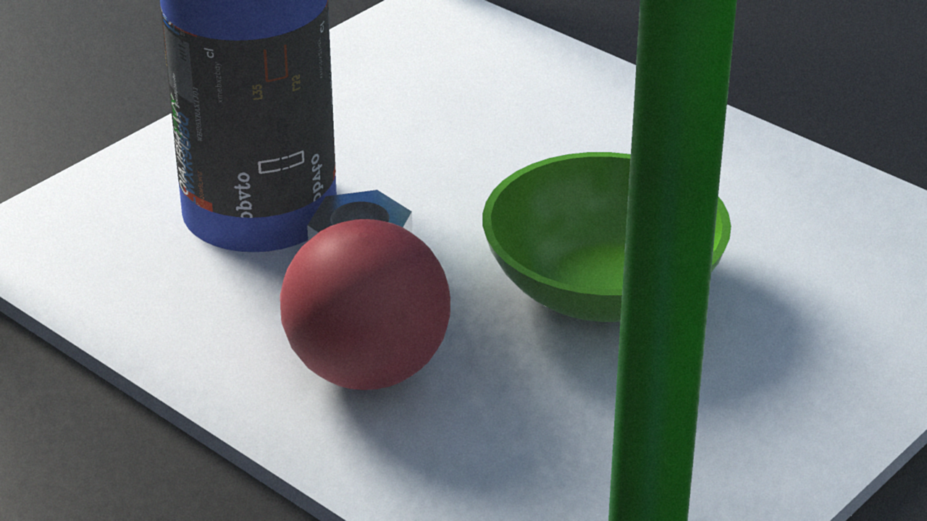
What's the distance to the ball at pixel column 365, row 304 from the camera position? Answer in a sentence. The depth is 60.6 cm.
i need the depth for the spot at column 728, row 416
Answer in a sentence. I'd estimate 63.1 cm.
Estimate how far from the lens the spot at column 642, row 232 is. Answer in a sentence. The depth is 43.3 cm.
